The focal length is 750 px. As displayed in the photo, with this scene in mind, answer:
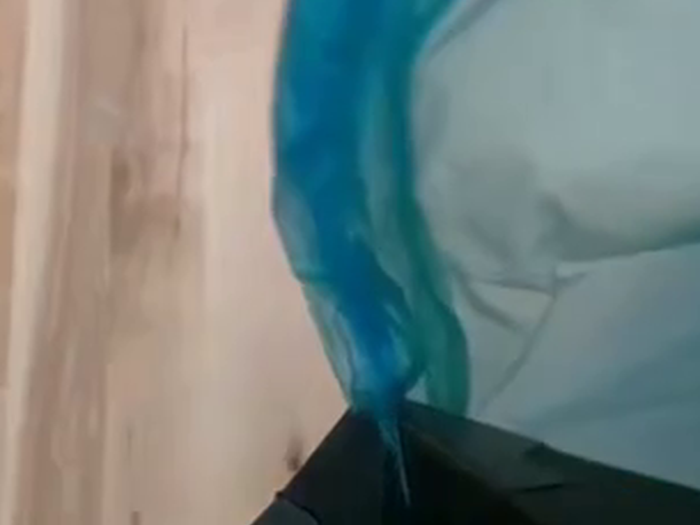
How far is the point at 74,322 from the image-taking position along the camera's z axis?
1.087ft

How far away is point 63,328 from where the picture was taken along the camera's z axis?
1.082ft

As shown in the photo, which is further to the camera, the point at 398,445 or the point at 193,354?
the point at 193,354

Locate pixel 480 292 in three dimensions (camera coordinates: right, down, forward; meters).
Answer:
(0.051, 0.012, 0.296)

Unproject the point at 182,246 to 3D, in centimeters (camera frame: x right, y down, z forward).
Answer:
(-7.8, -0.7, 34.4)

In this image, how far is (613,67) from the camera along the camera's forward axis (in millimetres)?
321

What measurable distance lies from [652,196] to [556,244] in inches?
1.65

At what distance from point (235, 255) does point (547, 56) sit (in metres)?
0.162

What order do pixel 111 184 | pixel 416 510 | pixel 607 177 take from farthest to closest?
pixel 111 184 → pixel 607 177 → pixel 416 510

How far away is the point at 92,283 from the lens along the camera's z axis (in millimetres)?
336

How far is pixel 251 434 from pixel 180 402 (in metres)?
0.035

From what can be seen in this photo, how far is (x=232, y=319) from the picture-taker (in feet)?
1.104

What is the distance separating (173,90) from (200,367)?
137 mm

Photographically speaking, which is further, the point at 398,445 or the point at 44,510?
the point at 44,510

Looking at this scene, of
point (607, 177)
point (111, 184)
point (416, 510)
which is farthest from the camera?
point (111, 184)

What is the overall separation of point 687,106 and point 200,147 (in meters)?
0.213

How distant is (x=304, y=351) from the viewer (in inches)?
13.20

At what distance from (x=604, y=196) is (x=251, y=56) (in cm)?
18.1

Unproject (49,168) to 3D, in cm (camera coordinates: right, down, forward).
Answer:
(-14.4, -4.5, 34.9)

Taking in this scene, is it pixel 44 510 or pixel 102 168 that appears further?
pixel 102 168

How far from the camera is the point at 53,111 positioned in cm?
35.6

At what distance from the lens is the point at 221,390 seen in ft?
1.077

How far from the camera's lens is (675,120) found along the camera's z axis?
1.018 ft
